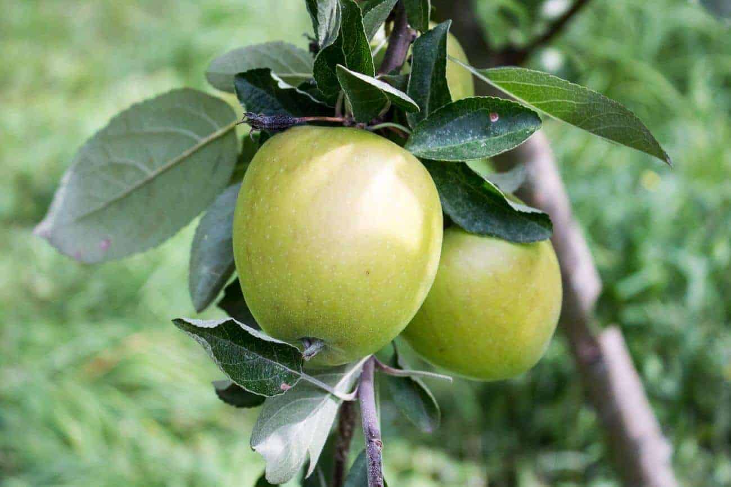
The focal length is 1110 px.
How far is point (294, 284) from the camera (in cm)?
34.3
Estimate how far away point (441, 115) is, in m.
0.371
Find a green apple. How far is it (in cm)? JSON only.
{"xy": [336, 238], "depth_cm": 34.0}
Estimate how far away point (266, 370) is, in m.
0.345
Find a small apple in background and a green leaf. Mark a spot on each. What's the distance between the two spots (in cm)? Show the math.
Small apple in background: pixel (489, 307), depth ≈ 41.2 cm
Green leaf: pixel (573, 106), depth ≈ 38.0 cm
Offset across the image ≈ 7.5 cm
Depth offset = 41.2 − 38.0 = 3.2 cm
Distance = √(offset across the image² + depth offset²) = √(7.5² + 3.2²) = 8.2 cm
